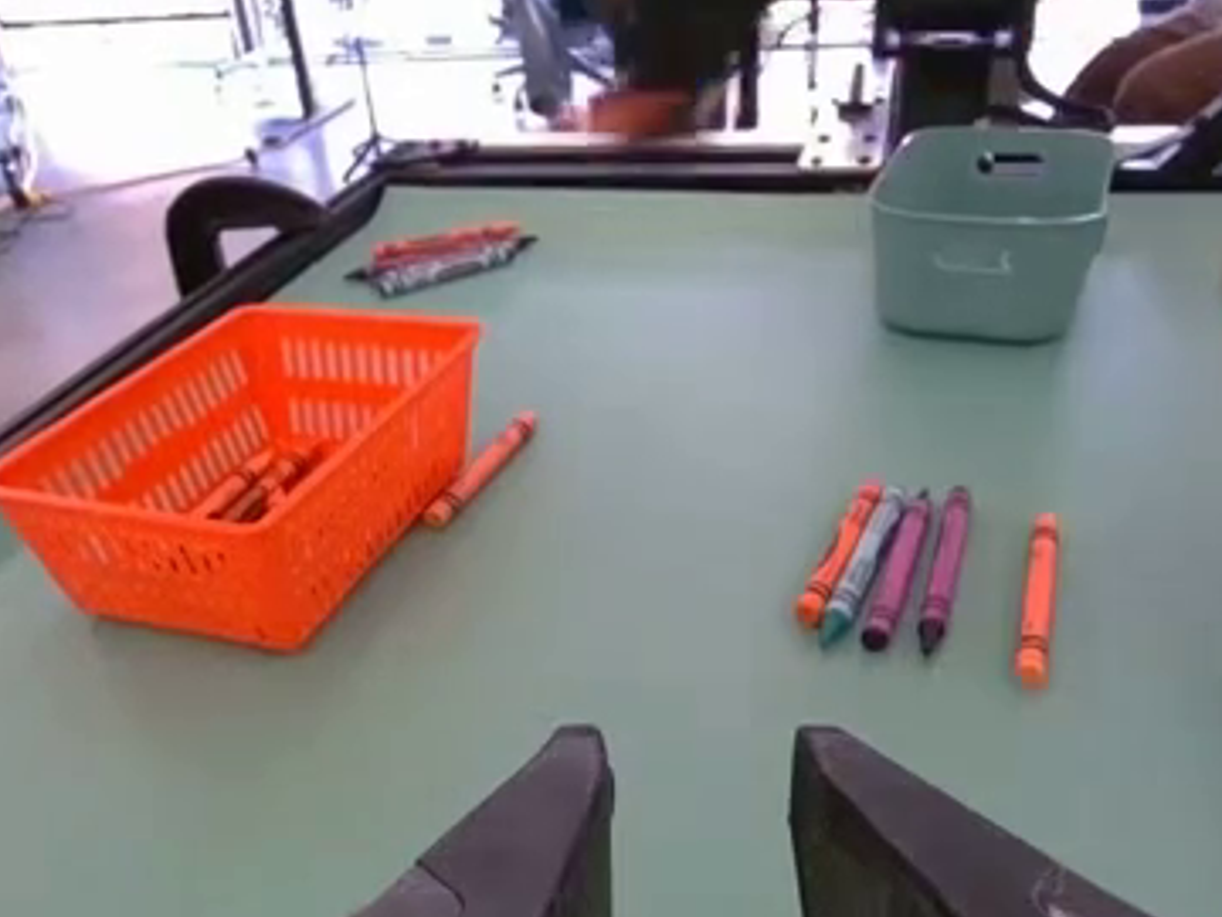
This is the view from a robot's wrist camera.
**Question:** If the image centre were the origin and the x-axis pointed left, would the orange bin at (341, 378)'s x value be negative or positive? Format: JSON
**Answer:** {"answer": "positive"}

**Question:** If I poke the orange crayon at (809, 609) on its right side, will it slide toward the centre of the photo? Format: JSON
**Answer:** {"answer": "yes"}

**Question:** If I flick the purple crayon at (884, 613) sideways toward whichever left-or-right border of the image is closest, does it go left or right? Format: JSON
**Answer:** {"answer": "right"}

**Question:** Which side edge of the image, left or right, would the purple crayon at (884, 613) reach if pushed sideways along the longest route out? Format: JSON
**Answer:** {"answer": "left"}

